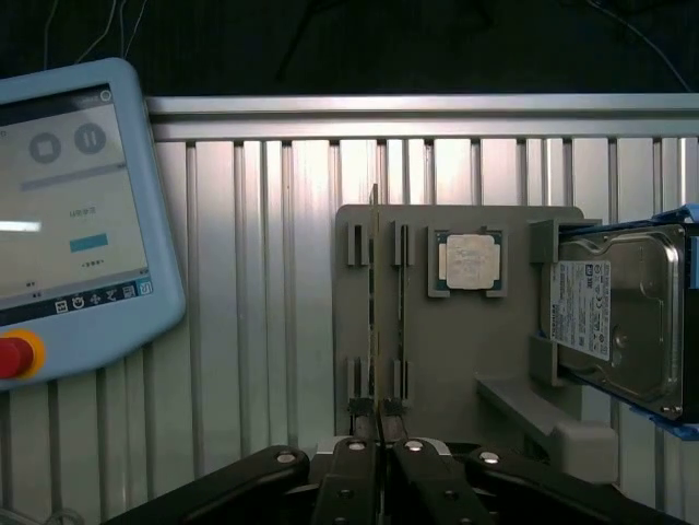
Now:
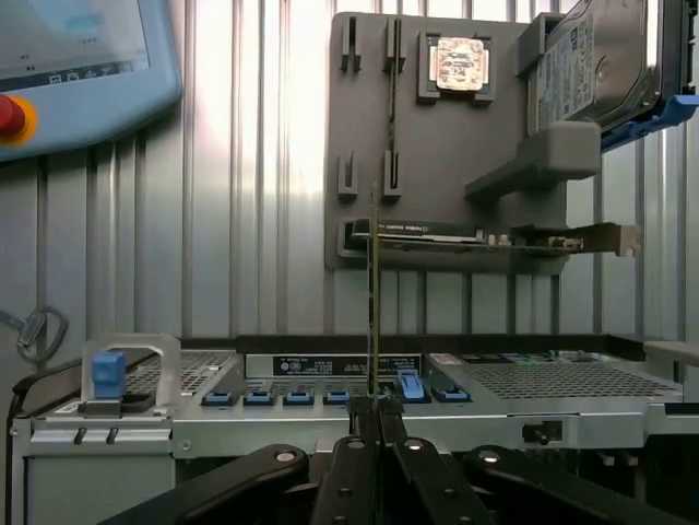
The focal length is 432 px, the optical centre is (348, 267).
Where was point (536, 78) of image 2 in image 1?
[550, 278]
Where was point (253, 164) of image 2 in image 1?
[261, 364]
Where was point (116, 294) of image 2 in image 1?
[129, 497]
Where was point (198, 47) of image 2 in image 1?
[201, 246]
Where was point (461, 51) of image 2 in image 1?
[471, 249]
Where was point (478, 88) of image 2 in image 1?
[490, 285]
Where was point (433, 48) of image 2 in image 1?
[442, 246]
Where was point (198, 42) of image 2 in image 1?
[201, 240]
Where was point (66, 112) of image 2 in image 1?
[72, 341]
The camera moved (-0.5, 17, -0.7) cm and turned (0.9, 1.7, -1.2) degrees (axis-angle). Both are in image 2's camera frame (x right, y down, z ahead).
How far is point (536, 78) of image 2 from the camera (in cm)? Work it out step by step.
Match in image 1: (550, 278)
Lens distortion: small
With the camera's turn undone = (550, 278) rotated by (-0.9, -1.7, 1.2) degrees = (534, 289)
Parallax in y = 289 − 78 = 211 px
Pixels from centre = 289 − 267 = 22 px
Depth = (focal length × move down − pixels from centre × move ahead) / parallax = (432 × 17 − 22 × (-0.7)) / 211 = (7344 − (-15.4)) / 211 = 7359.4 / 211 = 34.9 cm
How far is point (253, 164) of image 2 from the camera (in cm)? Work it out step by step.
Match in image 1: (261, 364)
Lens distortion: small
With the camera's turn undone = (261, 364) rotated by (-0.9, -1.7, 1.2) degrees = (245, 370)
Parallax in y = 370 − 164 = 206 px
Pixels from centre = 370 − 267 = 103 px
Depth = (focal length × move down − pixels from centre × move ahead) / parallax = (432 × 17 − 103 × (-0.7)) / 206 = (7344 − (-72.1)) / 206 = 7416.1 / 206 = 36.0 cm
